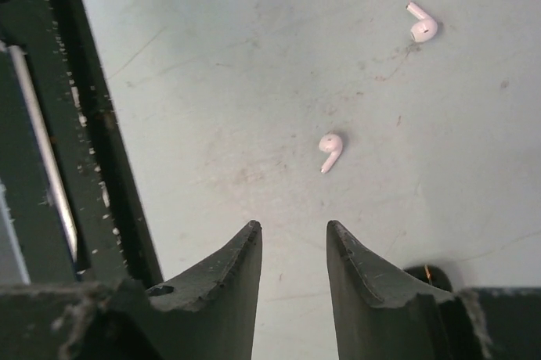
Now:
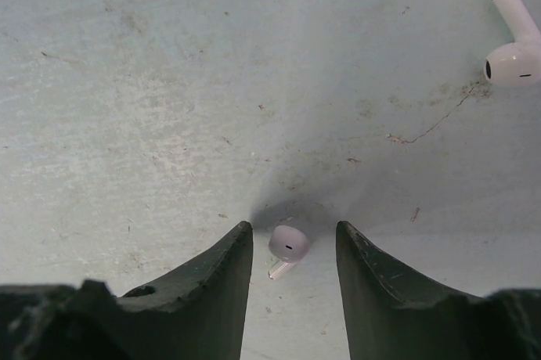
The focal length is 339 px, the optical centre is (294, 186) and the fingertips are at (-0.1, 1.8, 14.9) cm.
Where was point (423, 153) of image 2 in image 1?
[394, 83]
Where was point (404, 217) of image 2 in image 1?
[393, 123]
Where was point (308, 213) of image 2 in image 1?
[340, 127]
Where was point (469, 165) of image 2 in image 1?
[421, 86]
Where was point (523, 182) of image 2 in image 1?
[454, 91]
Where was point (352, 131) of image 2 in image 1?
[356, 77]
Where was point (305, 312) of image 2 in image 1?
[345, 203]
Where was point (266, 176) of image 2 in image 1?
[316, 109]
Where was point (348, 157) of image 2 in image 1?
[356, 92]
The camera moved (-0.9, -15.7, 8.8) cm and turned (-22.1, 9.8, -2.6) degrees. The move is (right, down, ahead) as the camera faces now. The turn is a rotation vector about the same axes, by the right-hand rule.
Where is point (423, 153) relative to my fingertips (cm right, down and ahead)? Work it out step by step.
Same point in image 1: (394, 83)
Lens distortion: small
Corrected for the turn = (394, 83) rotated by (22.1, -9.8, 2.6) degrees = (356, -75)
Shift in y = -75 - 153 = -228 px
Pixels from centre = -75 - 186 = -261 px
Depth = (focal length * move down - pixels from centre * move ahead) / shift = (339 * (-15.7) - (-261) * 8.8) / (-228) = (-5322.3 - (-2296.8)) / (-228) = -3025.5 / (-228) = 13.3 cm
Right of the camera = (x - centre x) * depth / focal length = (423 - 294) * 13.3 / 339 = 5.1 cm
Down from the camera = (y - centre y) * depth / focal length = (153 - 186) * 13.3 / 339 = -1.3 cm
From the fingertips = (right, down, depth) - fingertips = (5.1, -1.3, 13.3) - (-0.1, 1.8, 14.9) = (5.2, -3.1, -1.6) cm
Would the fingertips close on that exact spot? no
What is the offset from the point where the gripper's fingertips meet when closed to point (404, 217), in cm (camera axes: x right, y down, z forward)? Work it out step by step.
Same point in image 1: (393, 123)
Lens distortion: small
Corrected for the turn = (393, 123) rotated by (22.1, -9.8, 2.6) degrees = (349, -21)
Shift in y = -21 - 217 = -238 px
Pixels from centre = -21 - 186 = -207 px
Depth = (focal length * move down - pixels from centre * move ahead) / shift = (339 * (-15.7) - (-207) * 8.8) / (-238) = (-5322.3 - (-1821.6)) / (-238) = -3500.7 / (-238) = 14.7 cm
Right of the camera = (x - centre x) * depth / focal length = (404 - 294) * 14.7 / 339 = 4.8 cm
Down from the camera = (y - centre y) * depth / focal length = (217 - 186) * 14.7 / 339 = 1.3 cm
From the fingertips = (right, down, depth) - fingertips = (4.8, 1.3, 14.7) - (-0.1, 1.8, 14.9) = (4.9, -0.5, -0.2) cm
Would the fingertips close on that exact spot? maybe
